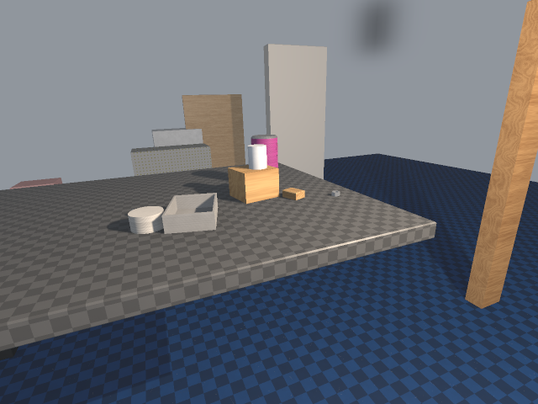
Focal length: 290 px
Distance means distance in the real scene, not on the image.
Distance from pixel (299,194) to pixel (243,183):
121 mm
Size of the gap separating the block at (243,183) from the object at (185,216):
56 mm
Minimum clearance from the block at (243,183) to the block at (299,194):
9 mm
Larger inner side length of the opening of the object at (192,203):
107 mm
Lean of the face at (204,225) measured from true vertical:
0°
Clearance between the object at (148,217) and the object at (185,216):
5 mm
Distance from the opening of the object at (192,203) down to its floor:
28 mm
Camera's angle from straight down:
72°
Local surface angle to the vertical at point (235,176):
1°
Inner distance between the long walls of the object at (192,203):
75 mm
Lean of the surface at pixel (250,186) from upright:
0°
